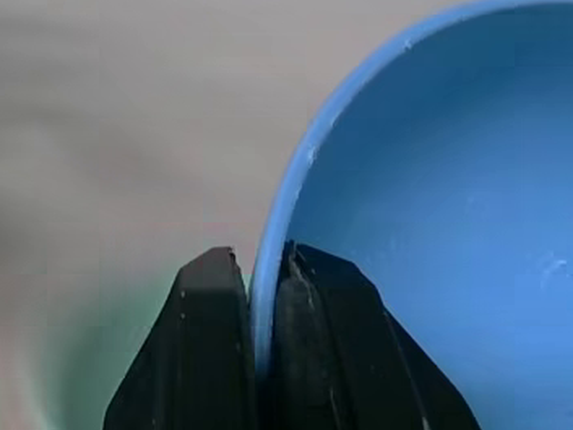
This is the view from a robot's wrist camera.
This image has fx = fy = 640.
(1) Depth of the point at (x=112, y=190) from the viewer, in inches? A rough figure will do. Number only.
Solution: 13
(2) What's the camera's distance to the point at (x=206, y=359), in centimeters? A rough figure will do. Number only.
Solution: 7
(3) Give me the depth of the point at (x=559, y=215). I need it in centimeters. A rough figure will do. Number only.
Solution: 14
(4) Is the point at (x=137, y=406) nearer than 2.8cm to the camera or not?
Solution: No
